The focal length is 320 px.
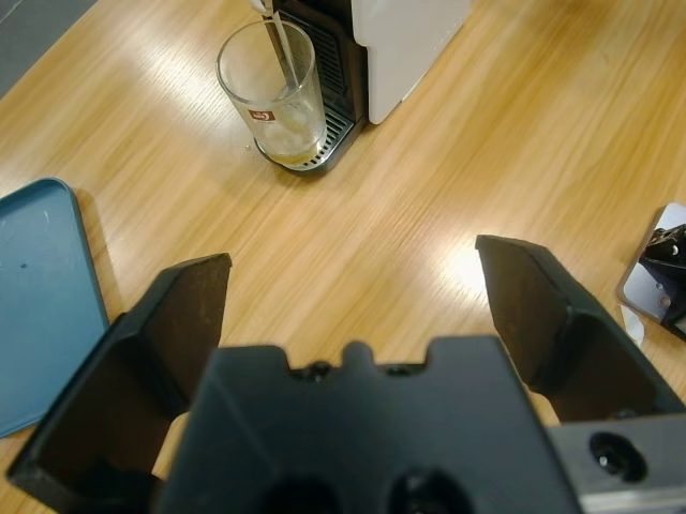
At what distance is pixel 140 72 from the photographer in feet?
1.202

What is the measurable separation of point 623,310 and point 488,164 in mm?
181

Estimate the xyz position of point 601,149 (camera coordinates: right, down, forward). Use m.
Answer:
(0.251, -0.128, 0.314)

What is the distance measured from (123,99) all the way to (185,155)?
4.47 inches

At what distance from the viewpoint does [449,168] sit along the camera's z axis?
320 millimetres

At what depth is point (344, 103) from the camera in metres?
0.292

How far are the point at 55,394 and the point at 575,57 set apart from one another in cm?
63.0

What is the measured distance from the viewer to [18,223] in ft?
1.096

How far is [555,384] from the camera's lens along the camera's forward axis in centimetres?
8.3

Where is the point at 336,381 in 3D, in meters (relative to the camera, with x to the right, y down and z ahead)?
(-0.002, 0.017, 0.053)

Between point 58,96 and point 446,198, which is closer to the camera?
point 446,198

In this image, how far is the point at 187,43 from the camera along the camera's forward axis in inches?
14.60

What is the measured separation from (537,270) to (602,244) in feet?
0.926

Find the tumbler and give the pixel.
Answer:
(270, 92)

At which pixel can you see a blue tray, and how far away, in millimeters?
(38,300), 315 millimeters

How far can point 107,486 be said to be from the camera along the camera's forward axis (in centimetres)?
5.7

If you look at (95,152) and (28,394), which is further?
(95,152)

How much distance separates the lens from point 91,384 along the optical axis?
0.063 metres

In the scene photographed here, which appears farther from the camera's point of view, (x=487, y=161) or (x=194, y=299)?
(x=487, y=161)
